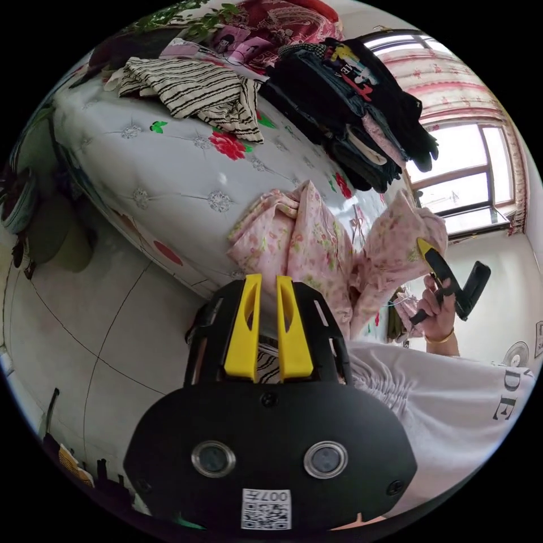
Operator: Measure the spot at pixel (326, 357) to the spot at pixel (145, 289), straight line. [inches] Leave out the unit.
Robot: 39.3
Operator: Guess how far the spot at pixel (253, 203) is from the lens. [inches] Leave out the unit.
Robot: 9.9
Operator: In the actual world, the spot at pixel (361, 166) is how far from the spot at pixel (310, 262) in inches? Leave out the unit.
Robot: 26.2
Operator: How far from the camera would you say the spot at pixel (326, 357) is in inches? Leave out the unit.
Robot: 2.6
Operator: Please tell me the depth of the spot at pixel (260, 230) as seen from the camera. [inches] Leave out the unit.
Robot: 8.5
Operator: Out of the spot at pixel (310, 262) and the spot at pixel (145, 289), which is closer in?
Robot: spot at pixel (310, 262)
Operator: So is the spot at pixel (232, 157) further from the camera than 5.7 inches, would you say? (Y/N)
Robot: Y.
Operator: what is distance of the spot at pixel (361, 166) to the camera
[inches] Leave out the unit.
Robot: 22.9
